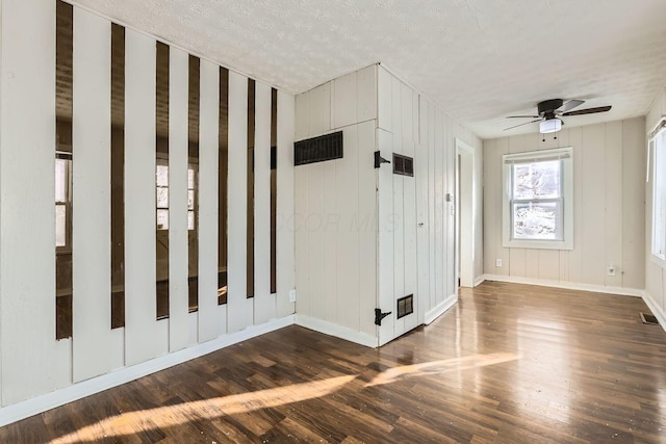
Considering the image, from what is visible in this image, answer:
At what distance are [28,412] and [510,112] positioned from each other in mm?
5337

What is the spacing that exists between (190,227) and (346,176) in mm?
1450

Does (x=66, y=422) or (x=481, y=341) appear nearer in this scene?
(x=66, y=422)

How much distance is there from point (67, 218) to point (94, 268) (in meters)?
0.36

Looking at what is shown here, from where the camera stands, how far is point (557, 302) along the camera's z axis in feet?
13.9

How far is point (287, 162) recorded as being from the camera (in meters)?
3.45

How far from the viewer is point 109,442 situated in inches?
64.6

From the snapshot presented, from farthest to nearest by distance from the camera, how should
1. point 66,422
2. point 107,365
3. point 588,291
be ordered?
point 588,291 → point 107,365 → point 66,422

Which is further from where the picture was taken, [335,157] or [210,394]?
[335,157]

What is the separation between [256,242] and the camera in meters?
3.13

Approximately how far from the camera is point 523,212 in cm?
542

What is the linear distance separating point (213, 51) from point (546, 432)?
11.1 feet

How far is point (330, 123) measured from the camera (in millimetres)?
3197

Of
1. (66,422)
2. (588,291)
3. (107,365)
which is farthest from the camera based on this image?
(588,291)

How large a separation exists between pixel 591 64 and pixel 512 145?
2.75 m

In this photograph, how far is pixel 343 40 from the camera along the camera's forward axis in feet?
7.97

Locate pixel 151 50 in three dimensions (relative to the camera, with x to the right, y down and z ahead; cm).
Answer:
(-134, -127, 238)

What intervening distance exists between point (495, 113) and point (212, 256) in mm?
3883

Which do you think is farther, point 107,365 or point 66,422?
point 107,365

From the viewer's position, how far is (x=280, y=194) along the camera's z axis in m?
3.38

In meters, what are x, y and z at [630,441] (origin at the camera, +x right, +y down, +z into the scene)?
(1.50, 1.11, 1.62)

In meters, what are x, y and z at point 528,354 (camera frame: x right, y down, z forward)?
(1.62, 1.10, 2.67)

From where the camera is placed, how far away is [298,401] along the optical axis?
6.58 feet
